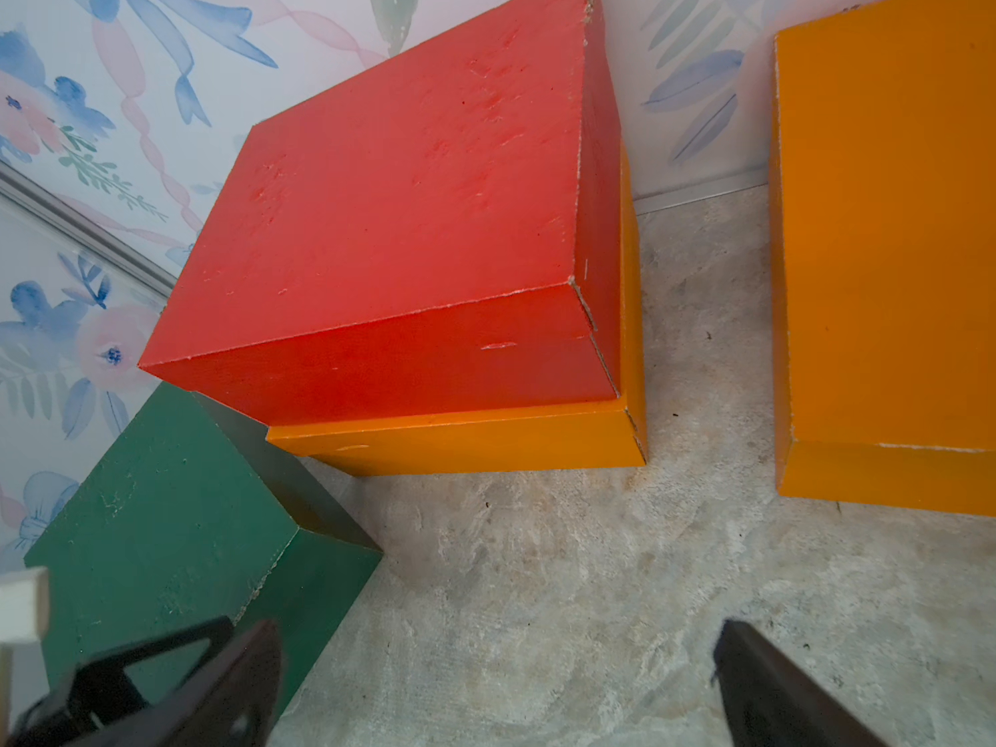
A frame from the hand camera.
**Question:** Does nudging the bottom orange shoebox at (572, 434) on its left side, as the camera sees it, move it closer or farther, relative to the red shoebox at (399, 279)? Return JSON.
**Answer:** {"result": "farther"}

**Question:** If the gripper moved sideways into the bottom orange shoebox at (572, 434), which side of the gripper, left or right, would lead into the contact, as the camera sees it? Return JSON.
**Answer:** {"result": "right"}

